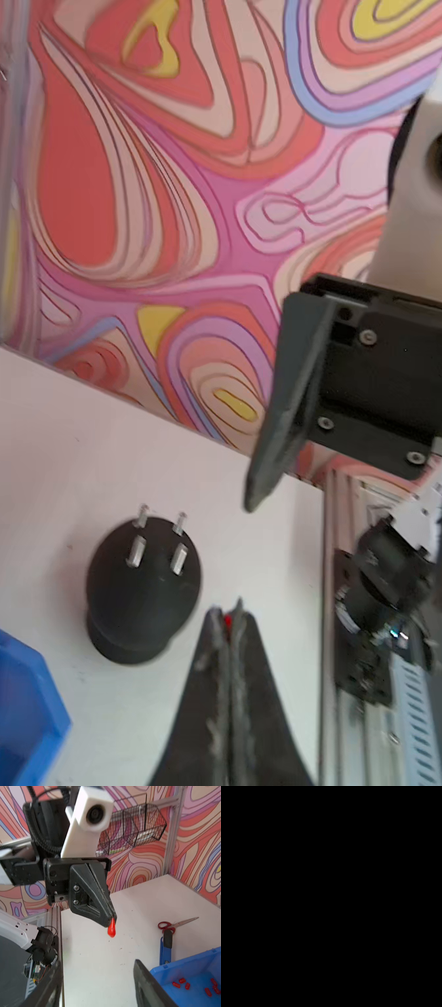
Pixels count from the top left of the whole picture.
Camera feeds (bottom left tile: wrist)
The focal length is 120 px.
Q: How far the fingers are from the bin at (196, 964) (millimeters)?
A: around 373 mm
